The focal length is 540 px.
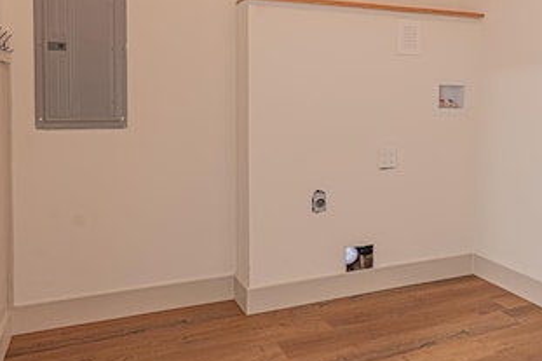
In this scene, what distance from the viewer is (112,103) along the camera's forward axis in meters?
3.10

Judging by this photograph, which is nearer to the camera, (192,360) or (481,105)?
(192,360)

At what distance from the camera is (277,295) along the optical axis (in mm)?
3201

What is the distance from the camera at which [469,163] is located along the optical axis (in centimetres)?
346

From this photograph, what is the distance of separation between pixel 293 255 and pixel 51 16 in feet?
5.87

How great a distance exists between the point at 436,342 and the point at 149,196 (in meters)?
1.73

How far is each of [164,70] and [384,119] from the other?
1294mm

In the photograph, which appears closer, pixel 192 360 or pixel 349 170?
pixel 192 360

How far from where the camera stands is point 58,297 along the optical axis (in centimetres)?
318

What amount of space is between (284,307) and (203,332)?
477 millimetres

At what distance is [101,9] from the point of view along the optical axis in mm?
3013

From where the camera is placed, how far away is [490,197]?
3.38 m

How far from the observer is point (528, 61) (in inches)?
116

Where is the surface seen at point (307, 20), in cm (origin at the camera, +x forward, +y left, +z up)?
(302, -21, 91)

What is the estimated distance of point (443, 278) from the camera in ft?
11.5

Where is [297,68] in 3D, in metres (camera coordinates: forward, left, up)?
(3.04, -0.15, 0.63)

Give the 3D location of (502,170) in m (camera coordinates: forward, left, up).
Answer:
(3.25, -1.46, 0.06)

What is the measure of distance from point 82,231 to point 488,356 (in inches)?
85.1

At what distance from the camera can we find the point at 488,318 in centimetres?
289

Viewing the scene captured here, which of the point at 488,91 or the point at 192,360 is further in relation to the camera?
the point at 488,91

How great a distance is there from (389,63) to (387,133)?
428mm
